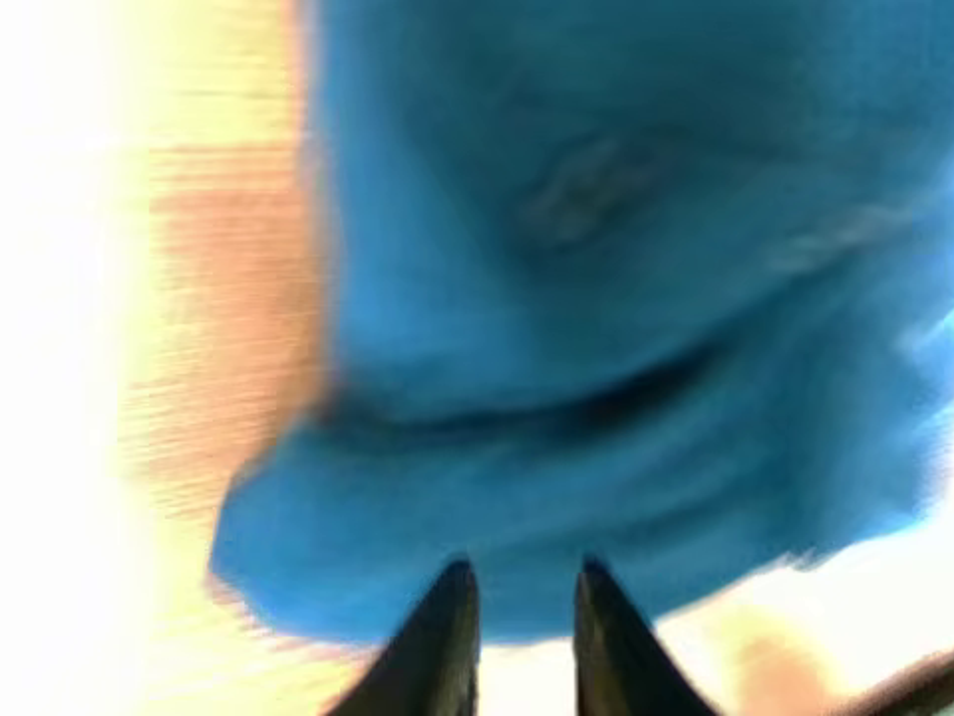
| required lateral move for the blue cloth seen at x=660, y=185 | Right |
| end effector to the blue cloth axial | 12.3cm |
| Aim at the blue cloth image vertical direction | Up |
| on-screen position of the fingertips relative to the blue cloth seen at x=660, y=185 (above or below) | Below |
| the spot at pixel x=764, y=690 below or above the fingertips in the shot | Below |
